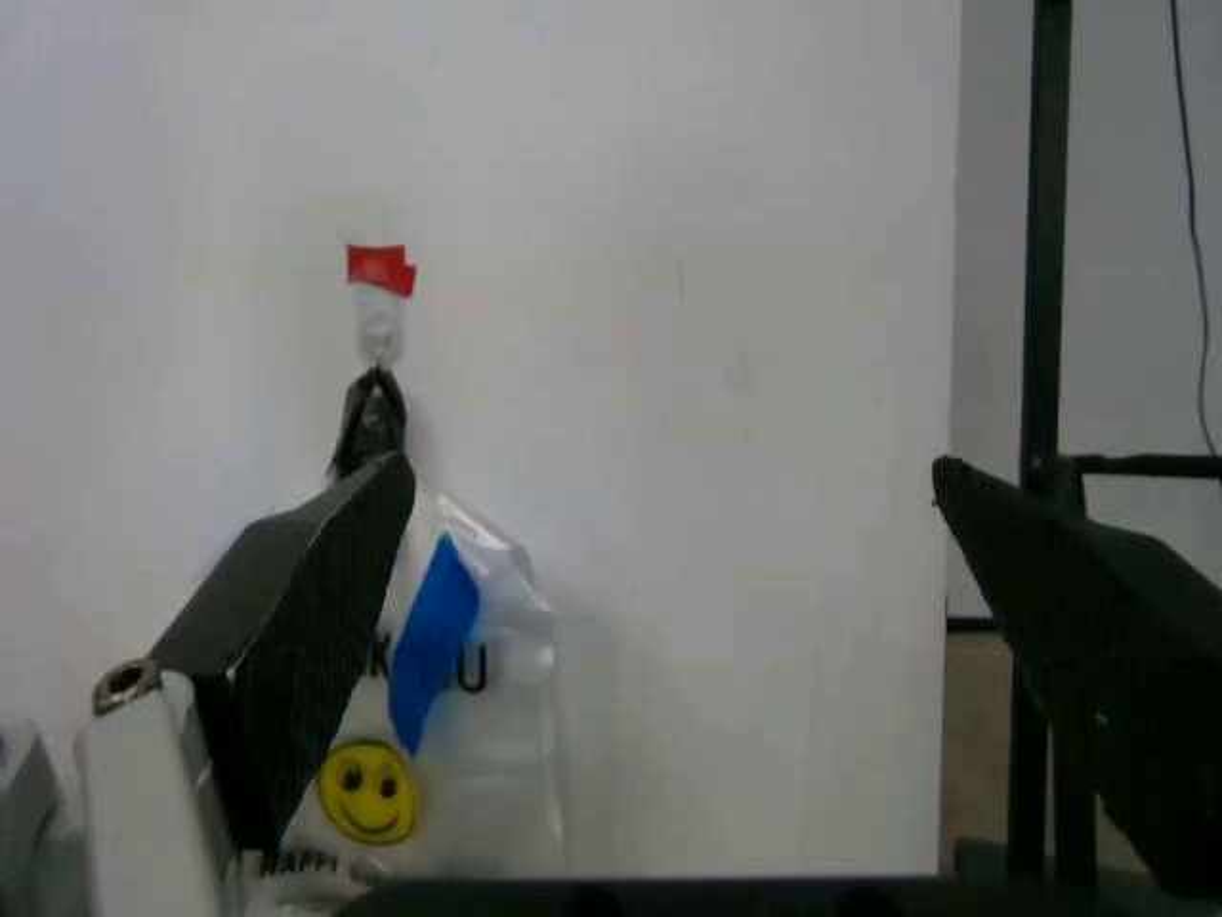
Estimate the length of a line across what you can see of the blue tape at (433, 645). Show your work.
Real span: about 4.6 cm
Endpoints: (404, 633), (459, 656)
Apparent span = sqrt((459 - 404)^2 + (656 - 633)^2) = 60 px
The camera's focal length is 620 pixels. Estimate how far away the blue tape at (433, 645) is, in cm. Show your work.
Distance = focal length * real span / apparent span = 620 * 4.6 / 60 = 47.5 cm
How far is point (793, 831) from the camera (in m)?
0.553
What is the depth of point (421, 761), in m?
0.489
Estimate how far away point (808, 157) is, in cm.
54.9
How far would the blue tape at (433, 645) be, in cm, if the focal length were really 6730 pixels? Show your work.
Distance = focal length * real span / apparent span = 6730 * 4.6 / 60 = 516.0 cm
